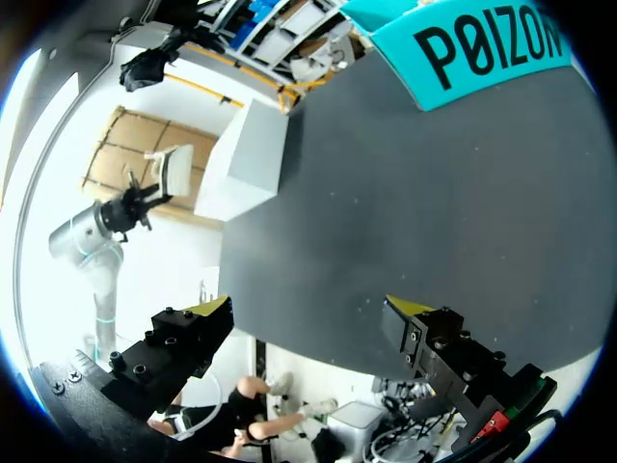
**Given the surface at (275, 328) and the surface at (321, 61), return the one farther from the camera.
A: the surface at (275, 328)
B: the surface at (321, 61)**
B

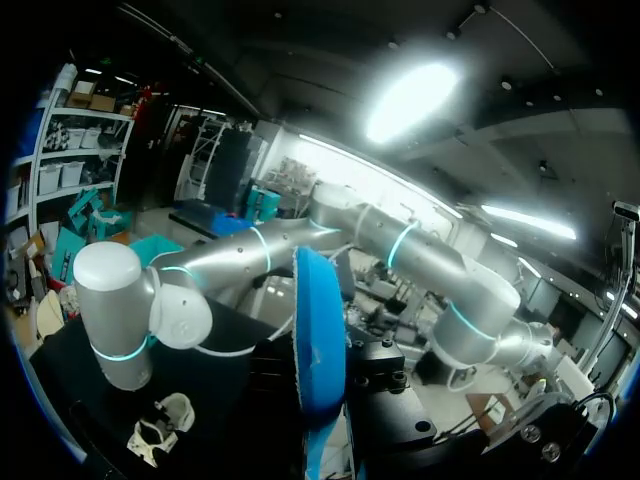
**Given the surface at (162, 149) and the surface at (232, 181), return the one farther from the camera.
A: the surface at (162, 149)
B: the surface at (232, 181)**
A

